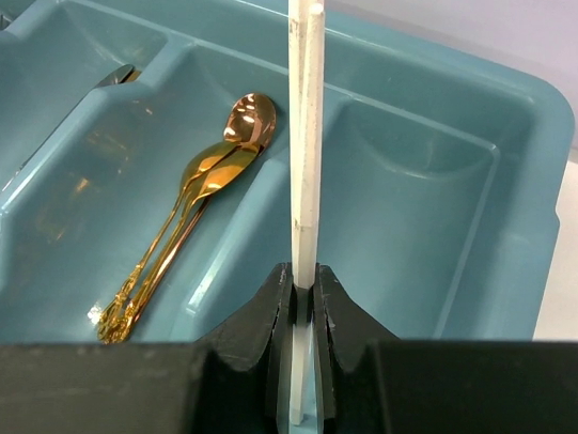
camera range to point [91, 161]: 10.1 inches
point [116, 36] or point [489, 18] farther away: point [116, 36]
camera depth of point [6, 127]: 12.5 inches
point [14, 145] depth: 12.6 inches
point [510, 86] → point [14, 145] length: 13.5 inches
